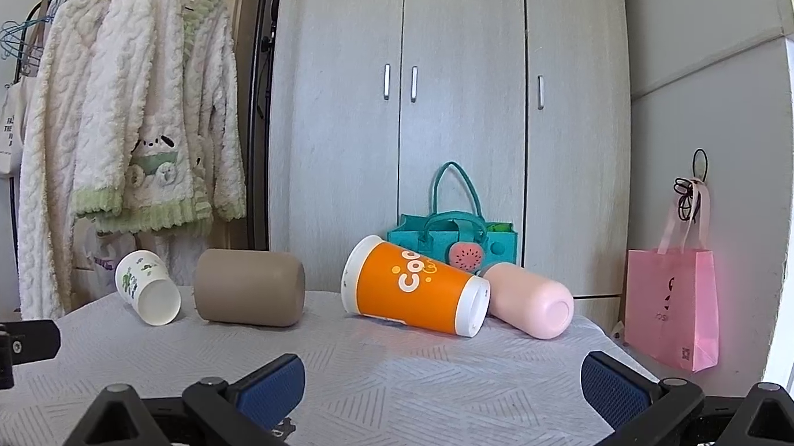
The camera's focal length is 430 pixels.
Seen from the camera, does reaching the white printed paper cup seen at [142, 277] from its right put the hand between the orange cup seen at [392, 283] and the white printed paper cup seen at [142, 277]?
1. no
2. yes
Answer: 2.
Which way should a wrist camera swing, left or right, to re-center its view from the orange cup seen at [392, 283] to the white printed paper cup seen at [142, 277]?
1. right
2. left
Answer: 2.
